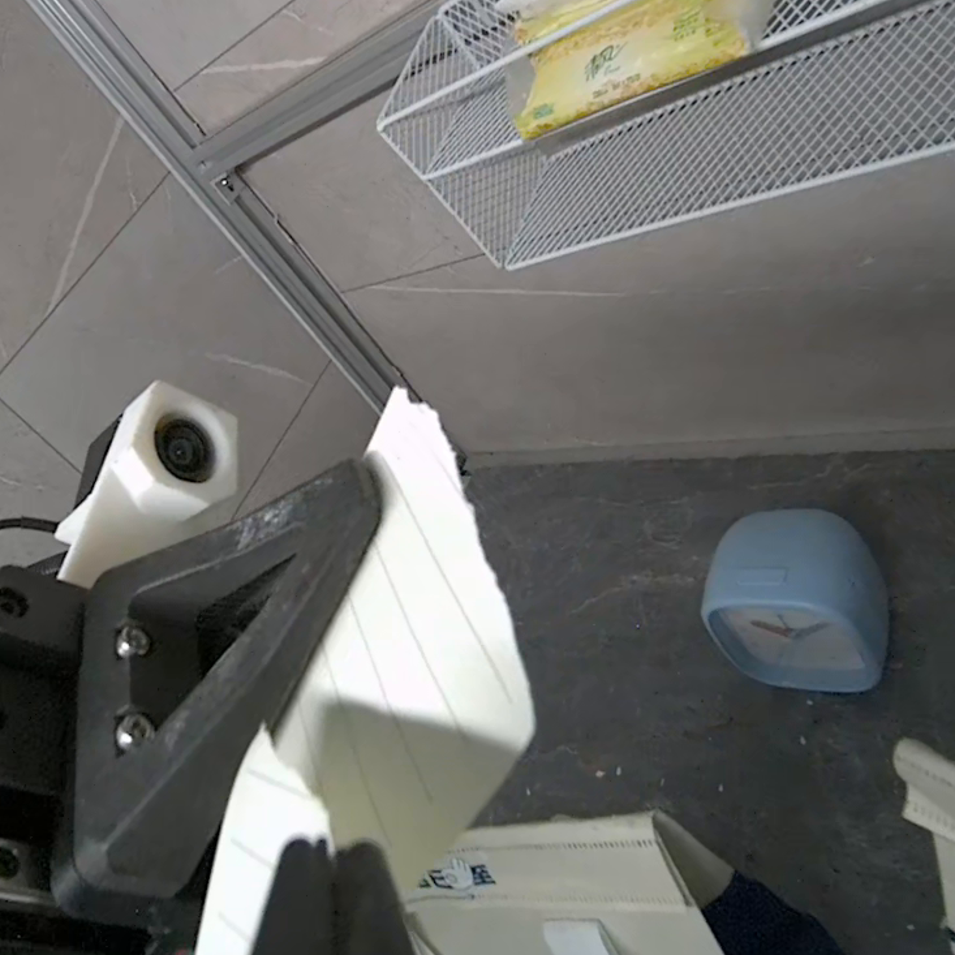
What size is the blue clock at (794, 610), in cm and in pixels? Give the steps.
True size ≈ 10.5 cm
Edges: (794, 510), (794, 687)
Size in the image = 687 - 510 = 177 px
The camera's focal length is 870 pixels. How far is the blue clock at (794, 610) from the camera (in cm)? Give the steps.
Depth = focal length × true size / size in the image = 870 × 10.5 / 177 = 51.6 cm
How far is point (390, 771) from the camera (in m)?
0.138
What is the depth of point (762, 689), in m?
0.583
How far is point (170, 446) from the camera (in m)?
0.247
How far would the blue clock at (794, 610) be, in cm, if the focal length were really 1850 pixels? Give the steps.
Depth = focal length × true size / size in the image = 1850 × 10.5 / 177 = 109.7 cm
